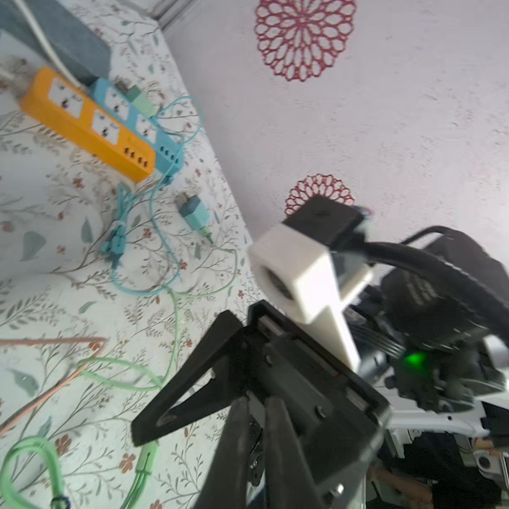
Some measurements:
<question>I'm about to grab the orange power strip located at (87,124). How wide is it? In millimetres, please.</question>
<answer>around 56 mm</answer>
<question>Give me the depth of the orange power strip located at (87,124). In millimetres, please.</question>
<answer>around 348 mm</answer>
